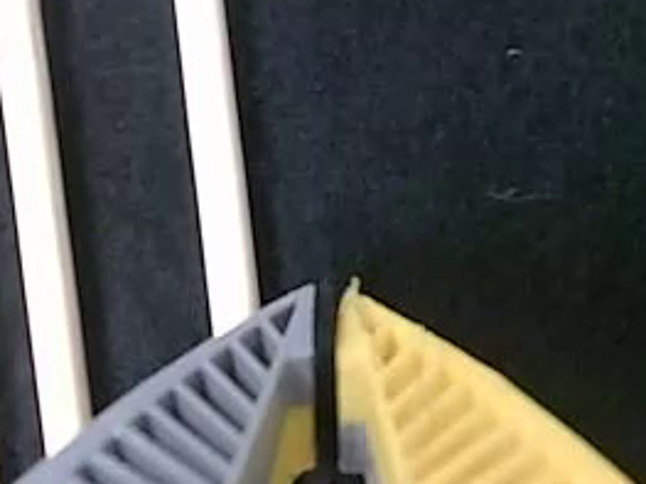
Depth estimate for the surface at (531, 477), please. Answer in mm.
about 99 mm

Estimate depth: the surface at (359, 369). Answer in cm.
about 11.7 cm

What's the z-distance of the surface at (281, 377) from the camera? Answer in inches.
about 4.5 in

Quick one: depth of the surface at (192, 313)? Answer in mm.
about 146 mm

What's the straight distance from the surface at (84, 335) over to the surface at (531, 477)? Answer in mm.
about 71 mm

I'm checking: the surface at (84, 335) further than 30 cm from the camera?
no

